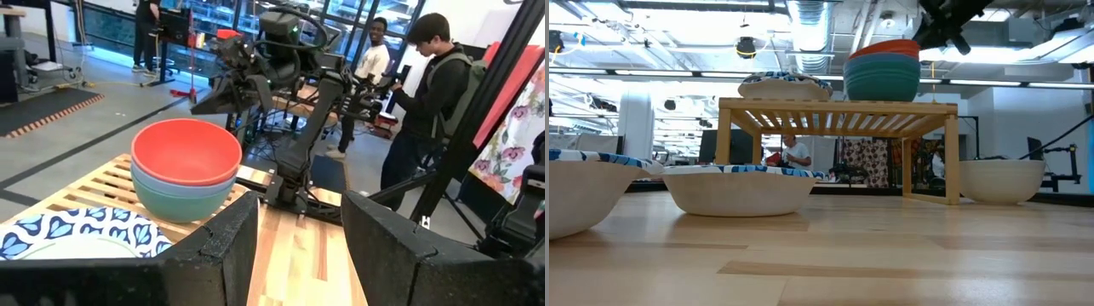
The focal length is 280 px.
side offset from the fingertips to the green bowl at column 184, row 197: left 13 centimetres
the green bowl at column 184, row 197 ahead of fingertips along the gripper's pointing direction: 22 centimetres
